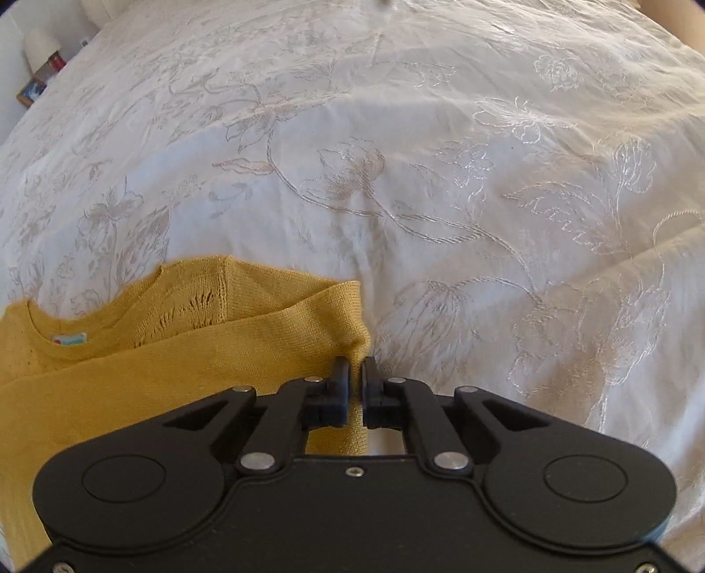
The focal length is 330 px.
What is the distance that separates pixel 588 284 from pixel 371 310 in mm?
115

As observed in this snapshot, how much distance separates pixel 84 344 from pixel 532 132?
0.34 m

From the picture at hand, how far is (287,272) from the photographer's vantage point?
165mm

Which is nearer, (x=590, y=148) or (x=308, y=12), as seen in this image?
(x=590, y=148)

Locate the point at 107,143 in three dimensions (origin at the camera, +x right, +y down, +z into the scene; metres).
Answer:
(-0.289, -0.169, 0.263)

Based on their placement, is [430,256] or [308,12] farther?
[308,12]

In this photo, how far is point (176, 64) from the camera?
326 mm

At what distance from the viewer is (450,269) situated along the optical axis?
159 millimetres

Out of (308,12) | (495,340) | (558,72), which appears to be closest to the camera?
(495,340)

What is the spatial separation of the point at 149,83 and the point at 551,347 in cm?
52.7

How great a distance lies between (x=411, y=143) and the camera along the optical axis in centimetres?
19.1

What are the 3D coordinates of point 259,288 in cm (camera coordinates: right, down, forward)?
(-5.2, -0.1, 16.4)

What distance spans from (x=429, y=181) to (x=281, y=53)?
249mm

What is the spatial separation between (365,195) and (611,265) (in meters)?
0.14

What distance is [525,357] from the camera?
13.8 centimetres

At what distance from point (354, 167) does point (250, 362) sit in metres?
0.13

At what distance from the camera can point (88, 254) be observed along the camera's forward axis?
0.650 feet

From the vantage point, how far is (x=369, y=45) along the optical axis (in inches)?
10.21

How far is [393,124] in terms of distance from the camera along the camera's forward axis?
199 mm

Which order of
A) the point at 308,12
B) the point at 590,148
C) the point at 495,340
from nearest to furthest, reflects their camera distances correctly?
the point at 495,340 → the point at 590,148 → the point at 308,12

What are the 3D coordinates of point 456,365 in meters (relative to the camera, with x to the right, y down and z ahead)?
(0.045, 0.035, 0.143)

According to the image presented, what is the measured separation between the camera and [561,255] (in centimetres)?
14.9
